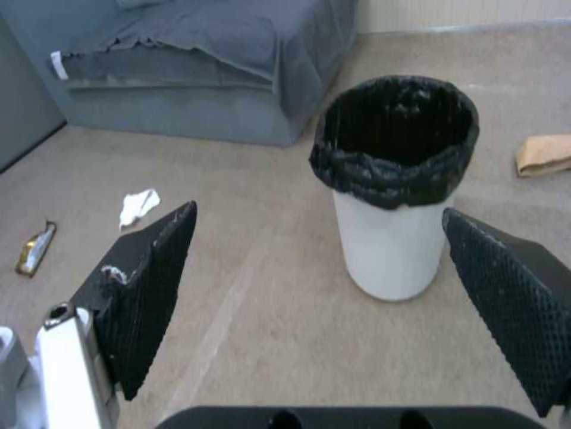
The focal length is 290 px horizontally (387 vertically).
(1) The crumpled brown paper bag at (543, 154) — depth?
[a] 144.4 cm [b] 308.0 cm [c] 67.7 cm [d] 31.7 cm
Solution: [c] 67.7 cm
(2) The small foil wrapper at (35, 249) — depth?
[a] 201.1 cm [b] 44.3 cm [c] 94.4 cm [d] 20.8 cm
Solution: [c] 94.4 cm
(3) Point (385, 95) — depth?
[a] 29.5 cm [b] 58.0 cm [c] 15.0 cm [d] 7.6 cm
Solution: [b] 58.0 cm
